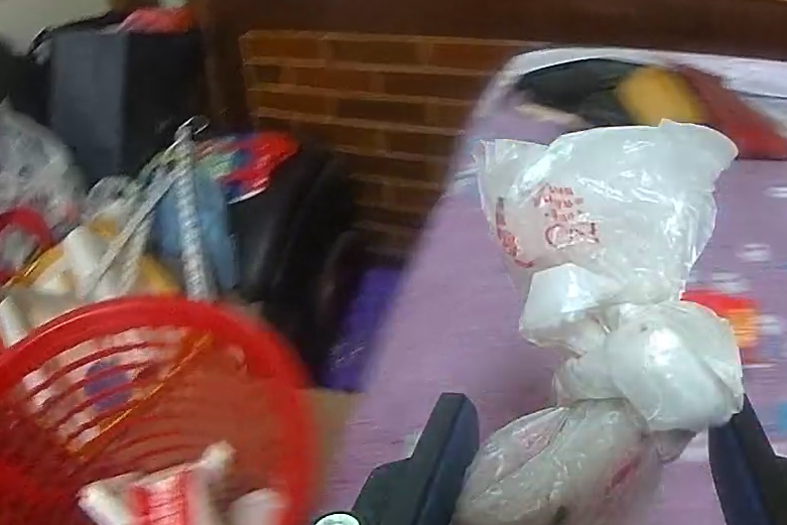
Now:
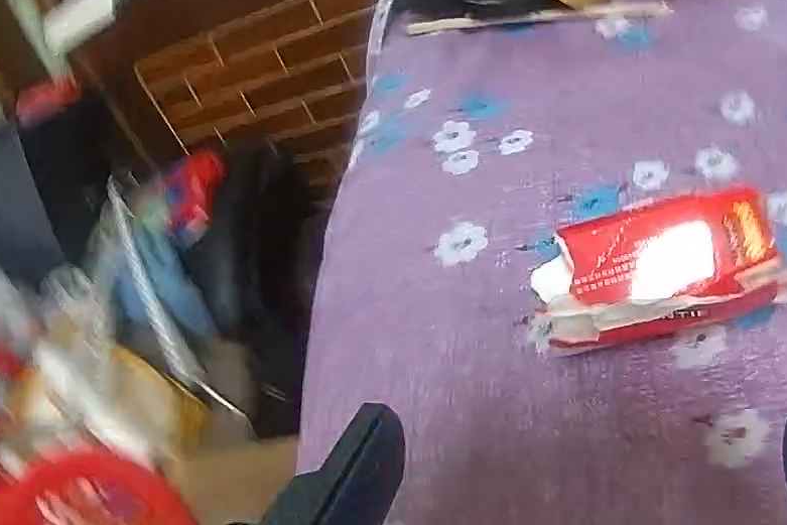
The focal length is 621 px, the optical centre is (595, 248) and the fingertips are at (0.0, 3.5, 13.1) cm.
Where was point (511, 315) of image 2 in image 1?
[547, 348]
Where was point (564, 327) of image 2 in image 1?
[585, 364]
